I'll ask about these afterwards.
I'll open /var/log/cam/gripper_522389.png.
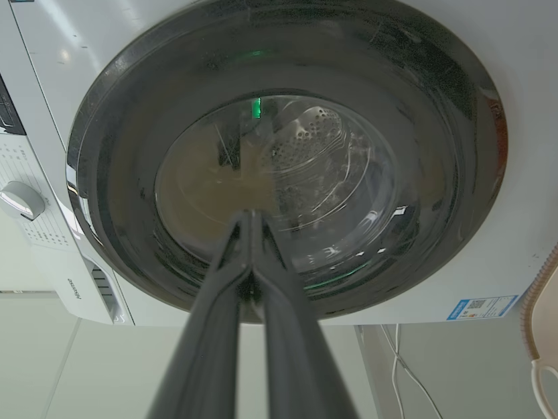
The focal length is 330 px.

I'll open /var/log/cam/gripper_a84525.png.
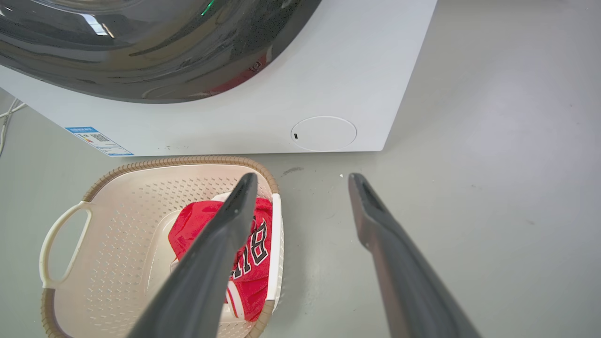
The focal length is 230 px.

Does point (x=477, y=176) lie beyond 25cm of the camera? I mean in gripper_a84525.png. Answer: Yes.
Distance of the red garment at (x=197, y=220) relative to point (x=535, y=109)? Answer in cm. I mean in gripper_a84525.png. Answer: 72.1
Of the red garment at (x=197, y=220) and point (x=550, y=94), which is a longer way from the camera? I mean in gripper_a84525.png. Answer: point (x=550, y=94)
